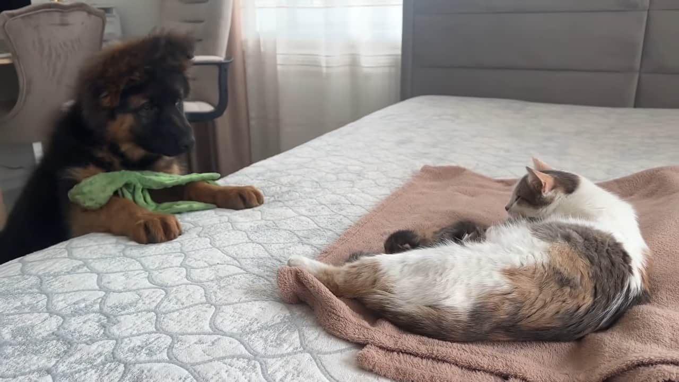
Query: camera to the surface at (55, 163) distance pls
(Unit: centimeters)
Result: 136.2
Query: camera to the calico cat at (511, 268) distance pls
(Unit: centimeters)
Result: 92.6
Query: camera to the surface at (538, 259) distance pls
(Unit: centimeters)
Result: 94.1
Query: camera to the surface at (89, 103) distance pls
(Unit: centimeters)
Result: 134.8
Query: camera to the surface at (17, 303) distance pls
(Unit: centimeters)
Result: 98.6
